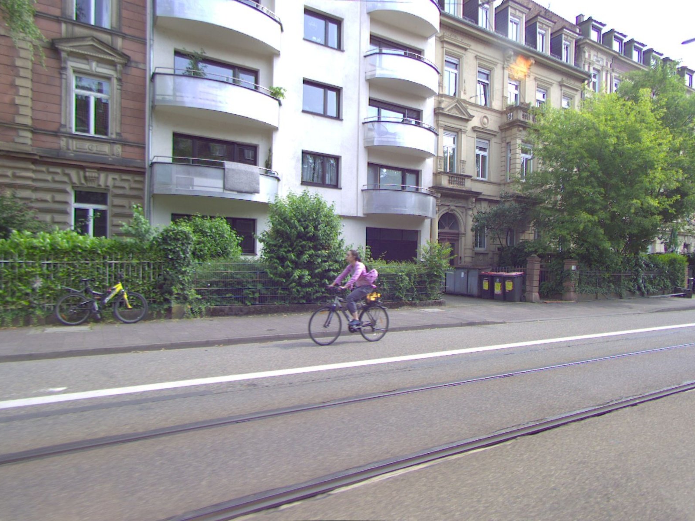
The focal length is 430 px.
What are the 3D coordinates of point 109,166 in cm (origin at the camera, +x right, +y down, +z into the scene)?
(-805, -305, 1432)

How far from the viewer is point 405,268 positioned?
13753mm

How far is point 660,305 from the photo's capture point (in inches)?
659

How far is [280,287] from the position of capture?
11794mm

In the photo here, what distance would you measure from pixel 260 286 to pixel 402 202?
9.76 meters

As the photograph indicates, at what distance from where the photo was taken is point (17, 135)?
1292 centimetres

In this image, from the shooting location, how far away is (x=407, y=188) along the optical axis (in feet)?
63.1

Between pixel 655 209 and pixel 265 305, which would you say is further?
pixel 655 209

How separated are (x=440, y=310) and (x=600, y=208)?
10.4 meters

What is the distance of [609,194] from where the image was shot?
18.8 m

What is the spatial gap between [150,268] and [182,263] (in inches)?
28.0

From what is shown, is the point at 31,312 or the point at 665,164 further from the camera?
the point at 665,164

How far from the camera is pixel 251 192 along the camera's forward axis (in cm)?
1560

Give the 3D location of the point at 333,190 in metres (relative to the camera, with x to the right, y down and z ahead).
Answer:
(-0.63, -2.90, 18.51)

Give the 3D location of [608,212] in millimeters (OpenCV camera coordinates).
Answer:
(12076, -2144, 20027)

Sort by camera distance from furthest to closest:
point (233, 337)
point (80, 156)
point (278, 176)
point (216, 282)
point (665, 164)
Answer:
point (665, 164), point (278, 176), point (80, 156), point (216, 282), point (233, 337)

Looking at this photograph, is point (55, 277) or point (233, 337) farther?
point (55, 277)

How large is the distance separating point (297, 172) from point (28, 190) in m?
9.15

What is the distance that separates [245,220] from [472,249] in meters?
12.3

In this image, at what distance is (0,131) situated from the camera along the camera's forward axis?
41.7 ft

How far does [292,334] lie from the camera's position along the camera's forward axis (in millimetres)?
8554

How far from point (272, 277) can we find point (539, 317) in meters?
7.70

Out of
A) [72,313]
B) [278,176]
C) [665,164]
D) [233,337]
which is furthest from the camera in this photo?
[665,164]
